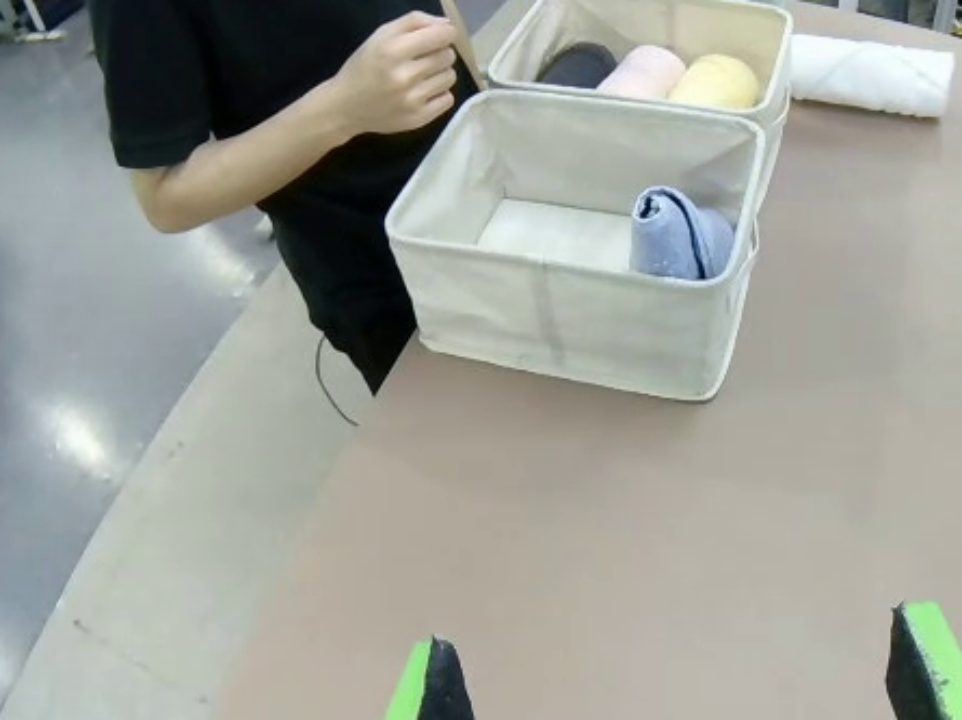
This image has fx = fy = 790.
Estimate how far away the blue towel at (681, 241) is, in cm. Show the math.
Real size ~ 5.9 cm
Endpoints: (676, 278), (687, 199)
Size in pixels = sqrt((687 - 676)**2 + (278 - 199)**2) = 80 px
Distance from the camera = focal length * real size / size in pixels = 790 * 5.9 / 80 = 58.3 cm
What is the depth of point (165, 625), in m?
1.459
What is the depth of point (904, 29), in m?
1.003
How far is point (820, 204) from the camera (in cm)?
79.0
